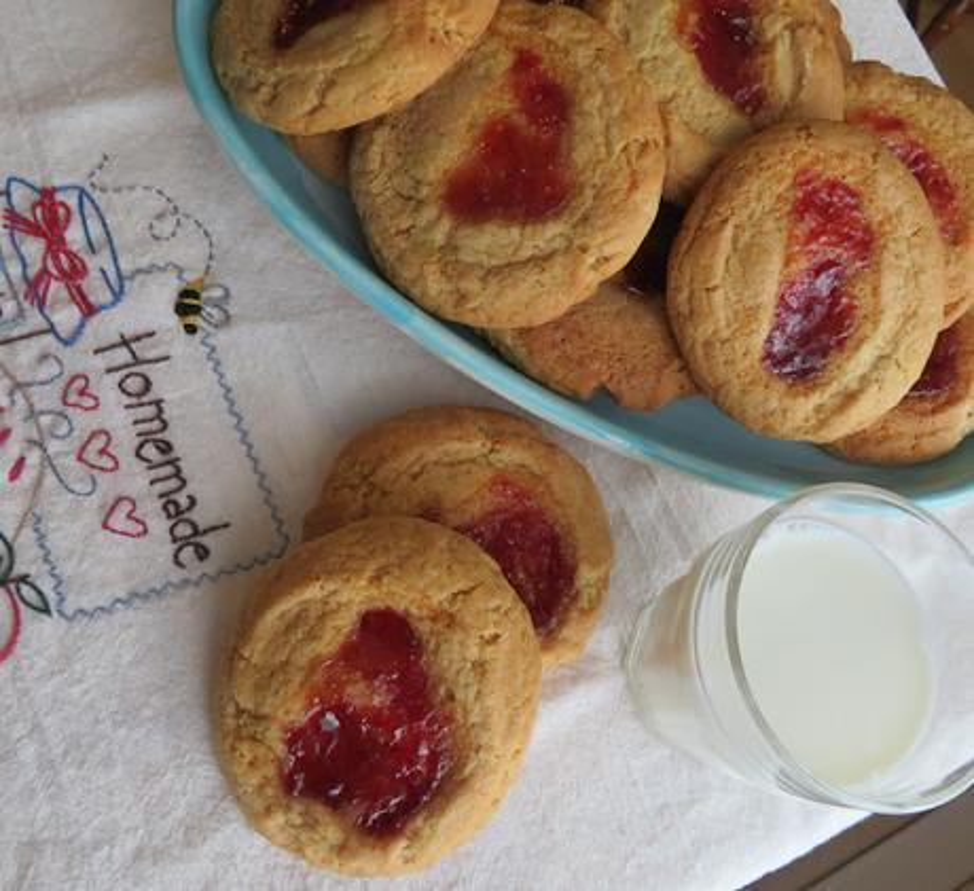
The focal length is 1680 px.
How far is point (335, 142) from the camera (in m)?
0.408
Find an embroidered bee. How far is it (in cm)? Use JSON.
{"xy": [202, 305], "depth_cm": 42.2}
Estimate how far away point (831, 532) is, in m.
0.397
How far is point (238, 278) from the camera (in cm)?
42.8
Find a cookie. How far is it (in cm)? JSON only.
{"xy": [380, 699], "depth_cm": 36.9}
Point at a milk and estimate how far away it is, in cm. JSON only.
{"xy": [833, 652], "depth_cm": 39.0}
